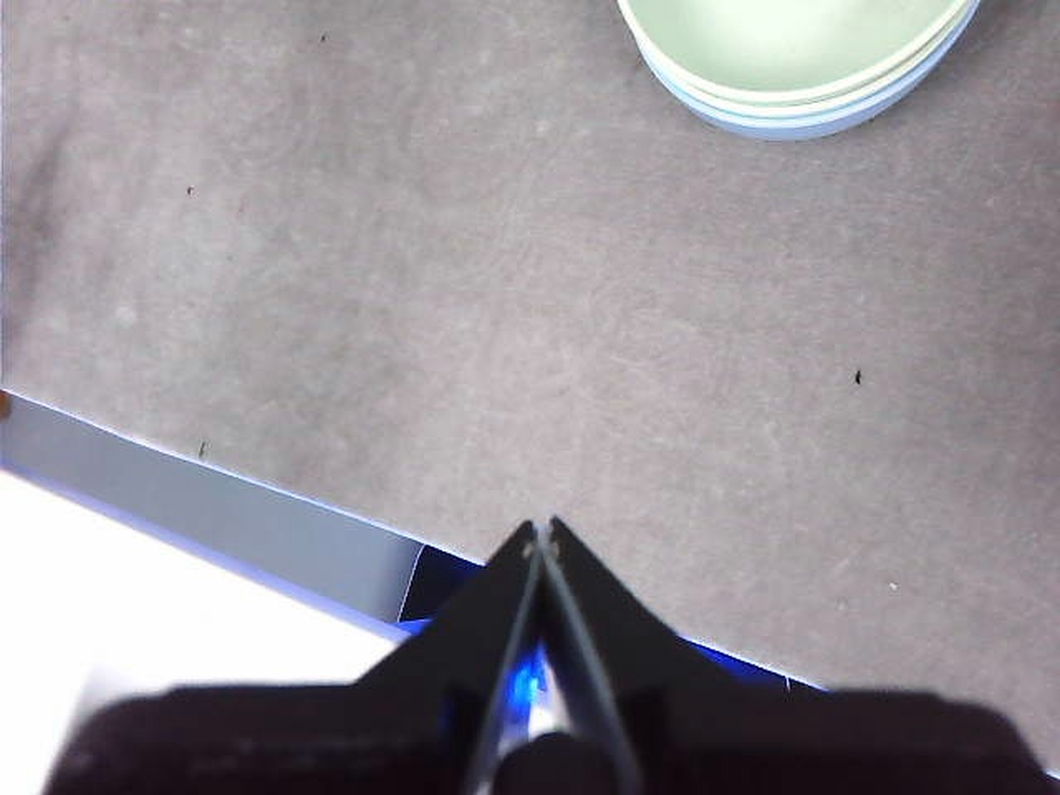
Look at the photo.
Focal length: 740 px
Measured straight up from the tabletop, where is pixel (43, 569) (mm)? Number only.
0

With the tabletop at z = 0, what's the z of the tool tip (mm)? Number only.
216

